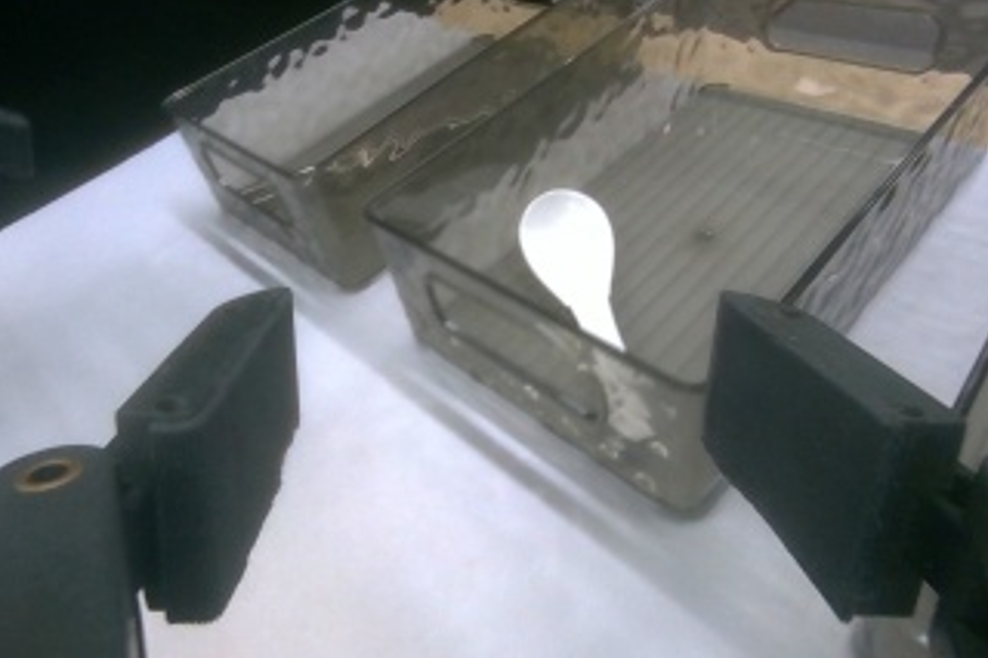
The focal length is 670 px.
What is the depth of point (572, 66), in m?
0.324
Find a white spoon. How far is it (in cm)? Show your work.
Pixel: (566, 233)
Opposite edges: (535, 274), (612, 268)
Apparent size = sqrt((612 - 535)^2 + (274 - 268)^2) = 77 px
True size ≈ 3.5 cm
Depth = focal length * true size / apparent size = 670 * 3.5 / 77 = 30.5 cm
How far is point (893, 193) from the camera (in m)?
0.226
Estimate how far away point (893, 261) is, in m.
0.274
